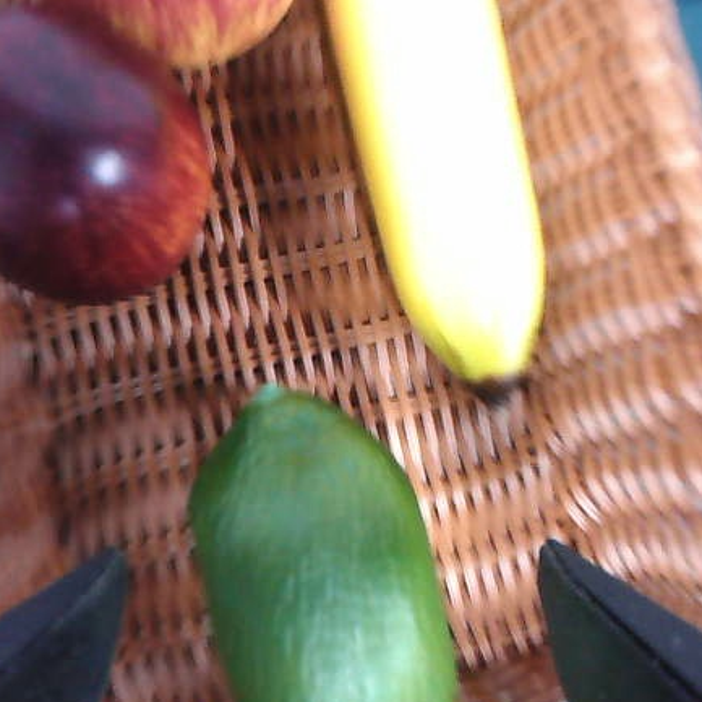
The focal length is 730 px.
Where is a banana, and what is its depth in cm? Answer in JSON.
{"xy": [441, 179], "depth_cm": 17.8}
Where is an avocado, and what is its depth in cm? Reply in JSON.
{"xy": [321, 589], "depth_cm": 14.3}
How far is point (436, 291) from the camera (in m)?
0.179
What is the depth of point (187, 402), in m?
0.203
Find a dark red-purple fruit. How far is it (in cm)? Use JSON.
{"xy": [52, 153], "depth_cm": 14.7}
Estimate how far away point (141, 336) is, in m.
0.203
